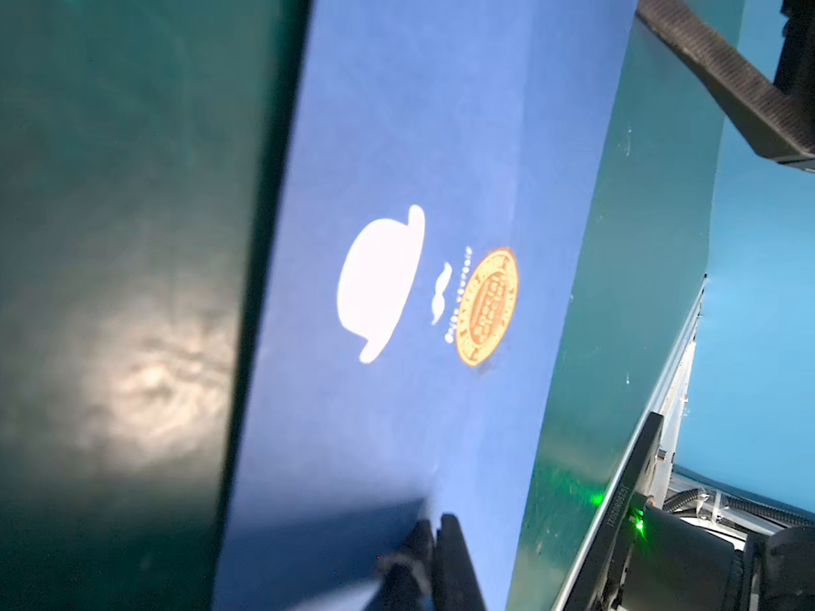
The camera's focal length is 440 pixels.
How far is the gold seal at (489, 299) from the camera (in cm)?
9.0
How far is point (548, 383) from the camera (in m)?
0.136
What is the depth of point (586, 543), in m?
0.252
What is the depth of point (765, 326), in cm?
47.0
